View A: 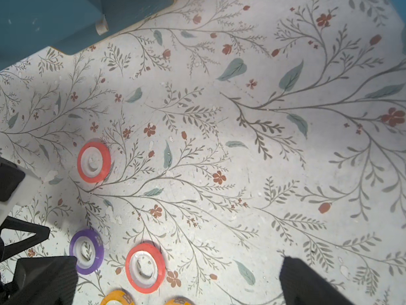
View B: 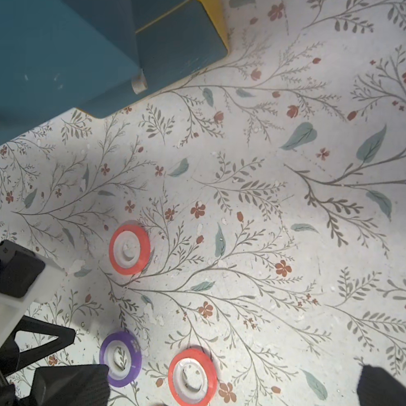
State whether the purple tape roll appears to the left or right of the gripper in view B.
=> left
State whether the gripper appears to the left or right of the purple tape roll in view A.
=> right
